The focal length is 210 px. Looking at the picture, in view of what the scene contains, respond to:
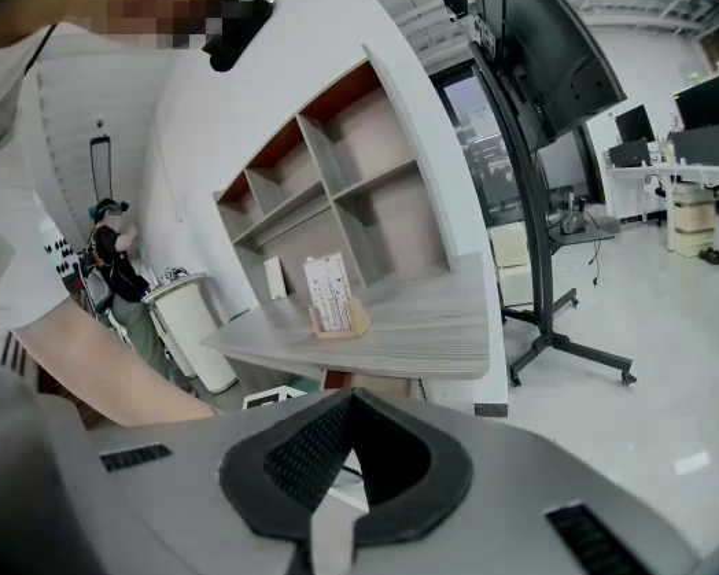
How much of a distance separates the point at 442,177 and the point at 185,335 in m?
1.54

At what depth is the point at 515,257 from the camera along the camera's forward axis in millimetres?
1327

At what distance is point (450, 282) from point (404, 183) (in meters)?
0.33

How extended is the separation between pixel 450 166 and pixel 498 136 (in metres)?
3.00

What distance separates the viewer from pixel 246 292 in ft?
4.05

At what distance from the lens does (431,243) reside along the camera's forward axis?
1.942ft

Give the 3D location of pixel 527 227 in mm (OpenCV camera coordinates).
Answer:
(842, -300, 854)

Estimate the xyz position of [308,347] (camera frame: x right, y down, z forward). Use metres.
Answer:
(-0.095, 0.112, 0.370)

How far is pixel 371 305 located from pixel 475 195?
1.315ft

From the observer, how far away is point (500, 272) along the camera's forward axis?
4.514ft

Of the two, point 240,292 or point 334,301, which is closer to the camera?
point 334,301

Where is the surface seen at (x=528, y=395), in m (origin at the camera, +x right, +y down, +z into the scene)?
(0.752, 0.481, 0.711)

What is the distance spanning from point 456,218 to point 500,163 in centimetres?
295.2

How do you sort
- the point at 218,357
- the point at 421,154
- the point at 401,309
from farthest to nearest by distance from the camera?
the point at 218,357
the point at 421,154
the point at 401,309

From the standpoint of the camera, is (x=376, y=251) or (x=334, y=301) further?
(x=376, y=251)

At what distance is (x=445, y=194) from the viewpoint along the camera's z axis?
518 mm

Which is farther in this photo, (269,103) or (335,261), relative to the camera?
(269,103)

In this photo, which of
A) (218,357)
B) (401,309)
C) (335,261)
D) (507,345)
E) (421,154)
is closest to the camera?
(335,261)

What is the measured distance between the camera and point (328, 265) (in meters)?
0.36

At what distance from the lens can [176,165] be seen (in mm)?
1137

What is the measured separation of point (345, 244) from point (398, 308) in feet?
1.39

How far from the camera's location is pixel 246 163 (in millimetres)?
637

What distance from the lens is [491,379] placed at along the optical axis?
669 millimetres
